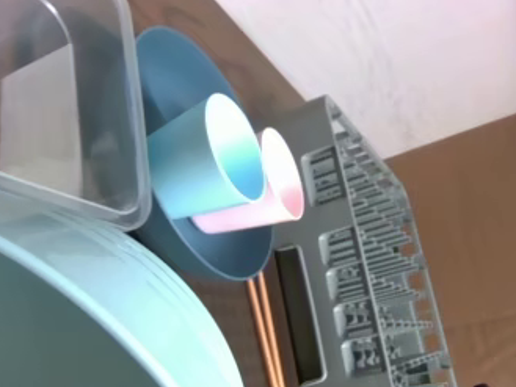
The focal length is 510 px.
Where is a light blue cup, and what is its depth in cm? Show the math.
Pixel: (206, 169)
Opposite edges: (192, 107), (215, 211)
Size in the image = √((215 - 192)² + (211 - 107)²) = 107 px
True size ≈ 6.9 cm
Distance from the camera = focal length × true size / size in the image = 510 × 6.9 / 107 = 32.9 cm
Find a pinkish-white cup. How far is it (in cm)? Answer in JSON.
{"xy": [279, 207], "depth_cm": 39.5}
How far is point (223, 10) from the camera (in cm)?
66.0
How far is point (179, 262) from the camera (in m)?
0.361
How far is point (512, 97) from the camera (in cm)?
102.0
